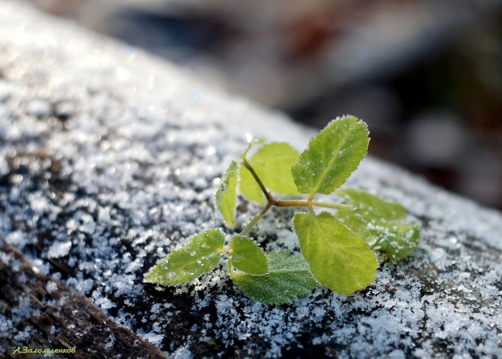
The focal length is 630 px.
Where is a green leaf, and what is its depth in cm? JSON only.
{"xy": [277, 280], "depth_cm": 15.8}
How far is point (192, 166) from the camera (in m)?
0.219
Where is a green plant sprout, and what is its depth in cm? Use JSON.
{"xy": [315, 232], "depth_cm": 15.6}
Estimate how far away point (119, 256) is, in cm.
17.7
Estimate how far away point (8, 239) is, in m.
0.183
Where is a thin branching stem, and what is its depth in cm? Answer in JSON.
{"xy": [285, 202], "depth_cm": 16.5}
